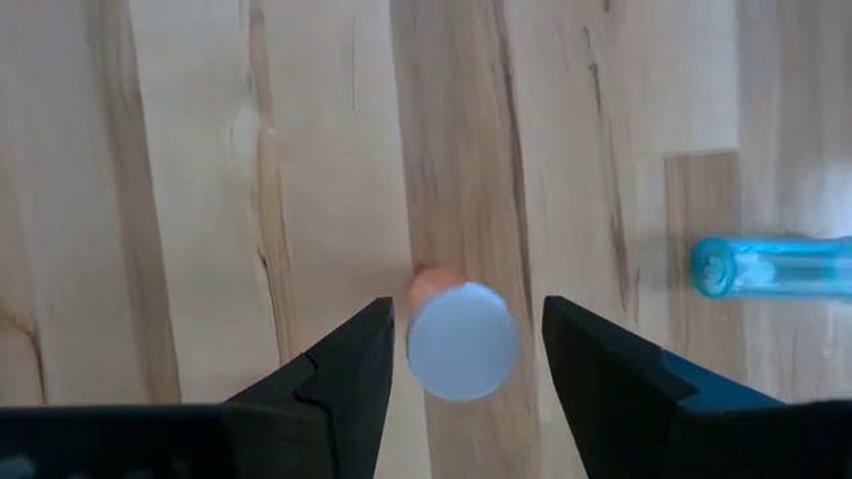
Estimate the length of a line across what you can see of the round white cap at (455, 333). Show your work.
True span ~ 2.7 cm
Opposite edges: (435, 295), (489, 394)
Span in the image = sqrt((489 - 435)**2 + (394 - 295)**2) = 113 px
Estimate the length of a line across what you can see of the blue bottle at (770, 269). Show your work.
True span ~ 2.3 cm
Opposite edges: (770, 237), (770, 297)
Span in the image = 297 - 237 = 60 px
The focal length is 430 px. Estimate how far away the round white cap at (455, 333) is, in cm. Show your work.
Depth = focal length * true span / span in the image = 430 * 2.7 / 113 = 10.3 cm
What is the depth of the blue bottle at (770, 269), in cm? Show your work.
Depth = focal length * true span / span in the image = 430 * 2.3 / 60 = 16.5 cm
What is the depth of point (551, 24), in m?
0.16
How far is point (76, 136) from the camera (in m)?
0.15
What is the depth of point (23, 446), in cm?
3.6
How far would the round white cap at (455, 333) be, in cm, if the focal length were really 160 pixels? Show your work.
Depth = focal length * true span / span in the image = 160 * 2.7 / 113 = 3.8 cm
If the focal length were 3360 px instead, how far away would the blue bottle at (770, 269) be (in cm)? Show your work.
Depth = focal length * true span / span in the image = 3360 * 2.3 / 60 = 128.8 cm
